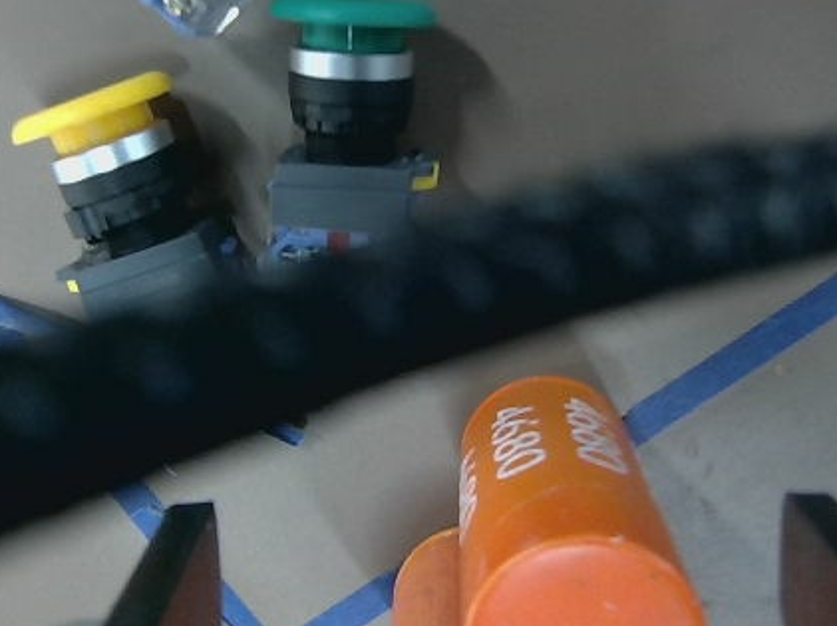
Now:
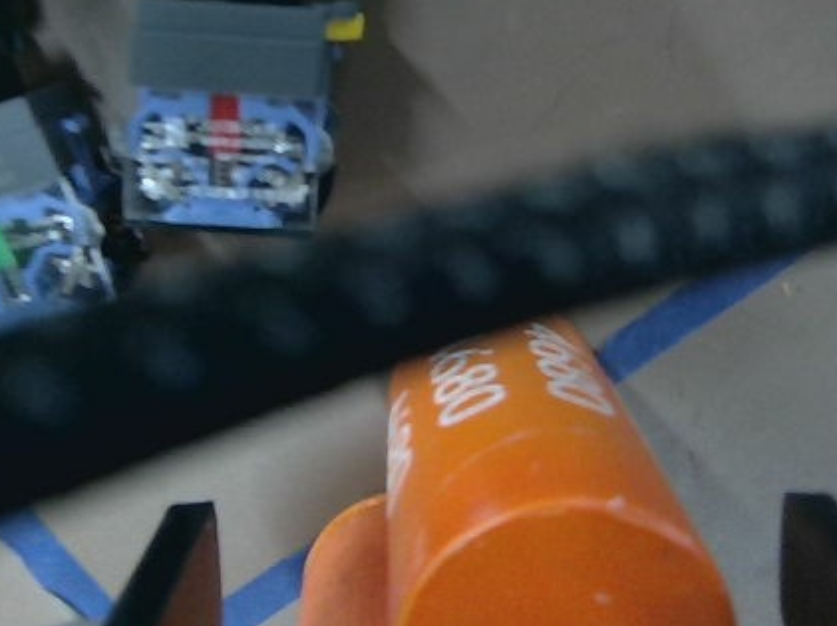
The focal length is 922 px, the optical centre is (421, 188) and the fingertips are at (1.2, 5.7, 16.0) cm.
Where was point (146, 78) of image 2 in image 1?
[282, 220]
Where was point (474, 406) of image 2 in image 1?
[522, 464]
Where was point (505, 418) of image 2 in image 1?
[545, 474]
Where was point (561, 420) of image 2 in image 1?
[587, 477]
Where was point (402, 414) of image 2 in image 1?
[470, 467]
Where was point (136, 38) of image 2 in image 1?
[275, 192]
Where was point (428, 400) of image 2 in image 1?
[489, 458]
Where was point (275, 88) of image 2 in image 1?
[375, 227]
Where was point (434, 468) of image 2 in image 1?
[493, 510]
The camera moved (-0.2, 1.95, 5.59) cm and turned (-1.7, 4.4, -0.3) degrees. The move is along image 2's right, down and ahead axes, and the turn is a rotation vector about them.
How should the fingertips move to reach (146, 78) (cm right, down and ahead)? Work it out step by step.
In image 1: (282, 220)
Lens distortion: small
With the camera's turn undone = (282, 220) rotated by (1.7, -4.4, 0.3) degrees = (209, 192)
Parallax in y = 192 - 78 = 114 px
Pixels from centre = 192 - 188 = 4 px
Depth = (focal length · move down - pixels from centre · move ahead) / parallax = (922 · 1.95 - 4 · 5.59) / 114 = (1797.9 - 22.36) / 114 = 1775.54 / 114 = 15.6 cm
Right of the camera = (x - centre x) · depth / focal length = (146 - 421) · 15.6 / 922 = -4.7 cm
Down from the camera = (y - centre y) · depth / focal length = (78 - 188) · 15.6 / 922 = -1.9 cm
From the fingertips = (right, down, depth) - fingertips = (-4.7, -1.9, 15.6) - (1.2, 5.7, 16.0) = (-5.9, -7.6, -0.4) cm
Is that point where the fingertips would close? no
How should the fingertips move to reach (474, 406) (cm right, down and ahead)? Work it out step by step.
In image 1: (522, 464)
Lens distortion: small
With the camera's turn undone = (522, 464) rotated by (1.7, -4.4, 0.3) degrees = (449, 433)
Parallax in y = 433 - 406 = 27 px
Pixels from centre = 433 - 188 = 245 px
Depth = (focal length · move down - pixels from centre · move ahead) / parallax = (922 · 1.95 - 245 · 5.59) / 27 = (1797.9 - 1369.55) / 27 = 428.35 / 27 = 15.9 cm
Right of the camera = (x - centre x) · depth / focal length = (474 - 421) · 15.9 / 922 = 0.9 cm
Down from the camera = (y - centre y) · depth / focal length = (406 - 188) · 15.9 / 922 = 3.8 cm
From the fingertips = (right, down, depth) - fingertips = (0.9, 3.8, 15.9) - (1.2, 5.7, 16.0) = (-0.3, -1.9, -0.1) cm
Is that point where the fingertips would close? no
